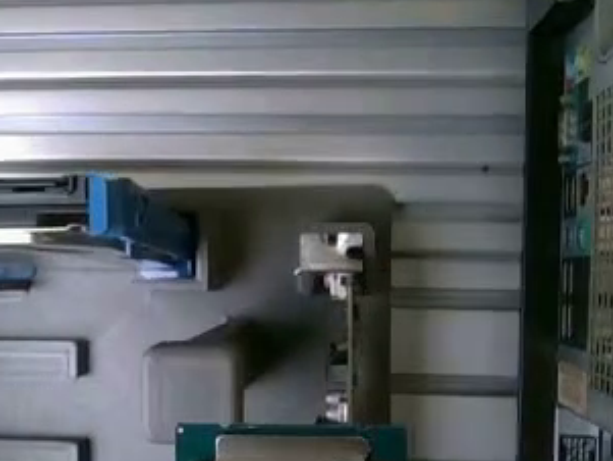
Looking through the camera, the grey parts holder at <190, 374> is about 22.8 centimeters away.
By my estimate, the point at <337, 113> is 37.7 centimeters from the camera.
As the crow flies, the grey parts holder at <190, 374> to the point at <231, 439> is 8.6 centimeters.
For the point at <585, 366> versus the point at <53, 125>, the deeper object is the point at <53, 125>.
Straight-line distance, the point at <548, 400> to the point at <337, 113>: 15.8 centimeters.
Of the pair the point at <432, 372> and the point at <231, 439>, the one farther out is the point at <432, 372>.
The point at <548, 400> has a depth from the camera of 35.1 centimeters.
The image puts the point at <589, 296> at a depth of 31.5 centimeters.
